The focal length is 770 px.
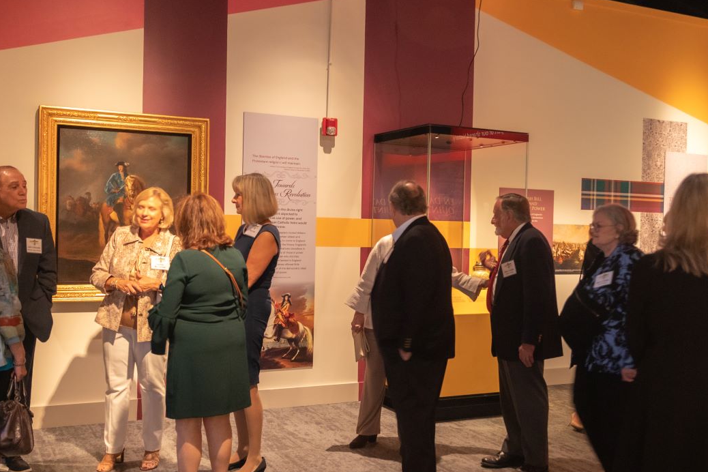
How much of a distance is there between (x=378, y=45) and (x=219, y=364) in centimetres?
378

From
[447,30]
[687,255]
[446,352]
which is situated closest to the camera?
[687,255]

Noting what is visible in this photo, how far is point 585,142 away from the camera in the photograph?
7.30 m

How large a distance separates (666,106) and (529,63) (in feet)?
5.74

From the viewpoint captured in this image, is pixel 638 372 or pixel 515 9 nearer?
pixel 638 372

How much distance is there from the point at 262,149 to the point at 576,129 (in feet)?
10.3

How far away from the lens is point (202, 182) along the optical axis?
18.6ft

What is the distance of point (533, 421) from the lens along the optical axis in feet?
13.7

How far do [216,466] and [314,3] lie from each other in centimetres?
387

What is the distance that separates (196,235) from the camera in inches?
132

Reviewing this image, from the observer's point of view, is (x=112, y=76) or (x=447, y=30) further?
(x=447, y=30)

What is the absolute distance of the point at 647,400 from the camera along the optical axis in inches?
91.4

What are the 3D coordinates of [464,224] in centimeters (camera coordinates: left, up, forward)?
(-95, 10, 657)

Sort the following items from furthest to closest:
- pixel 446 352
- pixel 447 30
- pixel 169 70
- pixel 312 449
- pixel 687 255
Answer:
pixel 447 30 → pixel 169 70 → pixel 312 449 → pixel 446 352 → pixel 687 255

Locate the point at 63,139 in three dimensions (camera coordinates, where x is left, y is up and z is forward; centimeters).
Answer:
(192, 64, 529)

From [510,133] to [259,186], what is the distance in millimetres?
2713

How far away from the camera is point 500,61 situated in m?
6.88

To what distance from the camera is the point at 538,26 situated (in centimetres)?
703

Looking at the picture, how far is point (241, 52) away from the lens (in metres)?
5.86

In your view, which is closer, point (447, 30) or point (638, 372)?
point (638, 372)

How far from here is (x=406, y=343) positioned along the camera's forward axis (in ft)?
11.8

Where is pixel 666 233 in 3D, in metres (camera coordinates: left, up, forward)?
(-1.04, 0.01, 2.50)

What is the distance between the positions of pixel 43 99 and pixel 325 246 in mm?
2253
